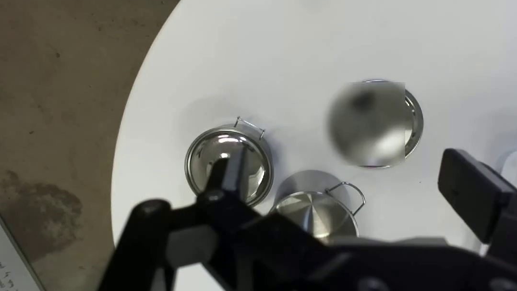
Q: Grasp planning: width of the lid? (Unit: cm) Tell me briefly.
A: 10.3 cm wide.
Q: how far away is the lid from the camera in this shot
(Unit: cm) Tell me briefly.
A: 38.9 cm, roughly.
